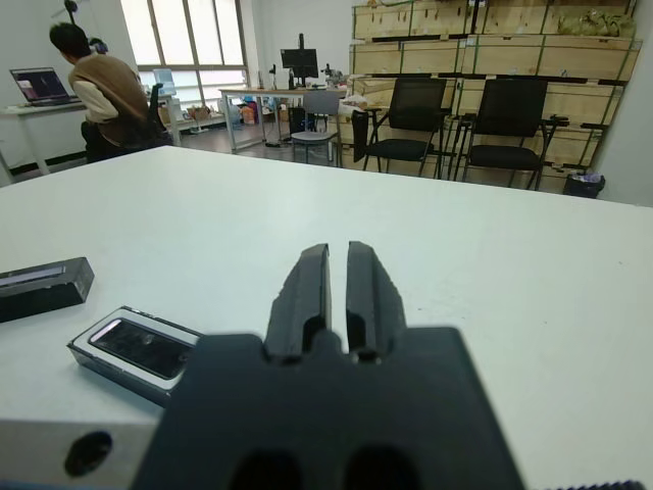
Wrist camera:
**Question:** Please give distance of the point at 74,290 from the point at 167,32. (in mm) A rough figure will do.
**Answer:** 5272 mm.

**Question:** How far is the point at 217,273 from where the picture was taken (mm)? A rough figure will do.
**Answer:** 345 mm.

**Question:** At what distance from the camera does the point at 167,32 appear (mm)? A rough figure will do.
**Answer:** 4016 mm.

**Question:** Between the point at 601,398 and the point at 424,52, which is further from where the shot was taken?
**Answer:** The point at 424,52.

**Question:** Range to the point at 578,305 (mm)? A rough figure will do.
**Answer:** 294 mm.

